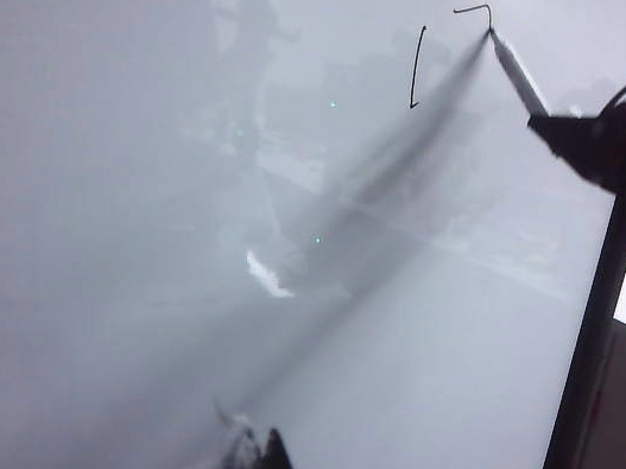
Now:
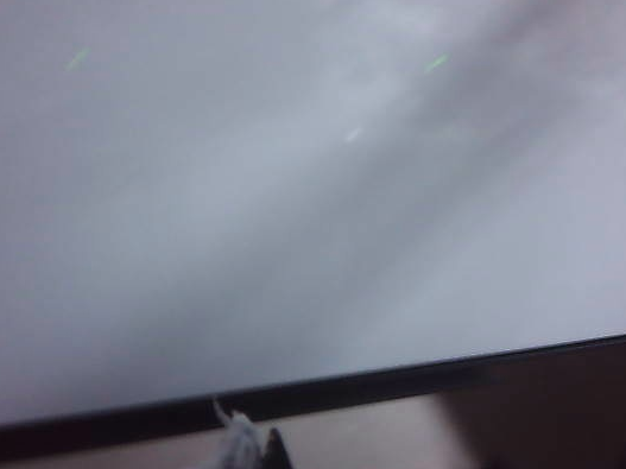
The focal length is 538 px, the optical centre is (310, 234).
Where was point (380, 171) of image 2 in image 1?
[244, 377]
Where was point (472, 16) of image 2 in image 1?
[307, 258]
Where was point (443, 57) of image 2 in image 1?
[288, 288]
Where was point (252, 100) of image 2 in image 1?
[128, 334]
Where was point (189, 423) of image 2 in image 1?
out of view
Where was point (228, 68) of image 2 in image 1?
[107, 311]
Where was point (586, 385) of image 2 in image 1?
out of view
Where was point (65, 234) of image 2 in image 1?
out of view
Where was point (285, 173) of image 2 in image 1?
[158, 389]
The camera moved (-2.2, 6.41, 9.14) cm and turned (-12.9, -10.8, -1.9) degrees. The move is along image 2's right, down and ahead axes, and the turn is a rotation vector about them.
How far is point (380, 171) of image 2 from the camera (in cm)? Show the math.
Match in image 1: (244, 377)
Lens distortion: small
With the camera's turn undone = (244, 377) rotated by (12.9, 10.8, 1.9) degrees = (344, 251)
Shift in y = 251 - 171 = 80 px
Pixels from centre = 251 - 234 = 17 px
Depth = (focal length * move down - pixels from centre * move ahead) / shift = (538 * 6.41 - 17 * 9.14) / 80 = (3448.58 - 155.38) / 80 = 3293.2 / 80 = 41.2 cm
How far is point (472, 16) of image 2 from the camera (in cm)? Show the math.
Match in image 1: (307, 258)
Lens distortion: small
With the camera's turn undone = (307, 258) rotated by (12.9, 10.8, 1.9) degrees = (412, 136)
Shift in y = 136 - 16 = 120 px
Pixels from centre = 136 - 234 = -98 px
Depth = (focal length * move down - pixels from centre * move ahead) / shift = (538 * 6.41 - (-98) * 9.14) / 120 = (3448.58 - (-895.72)) / 120 = 4344.3 / 120 = 36.2 cm
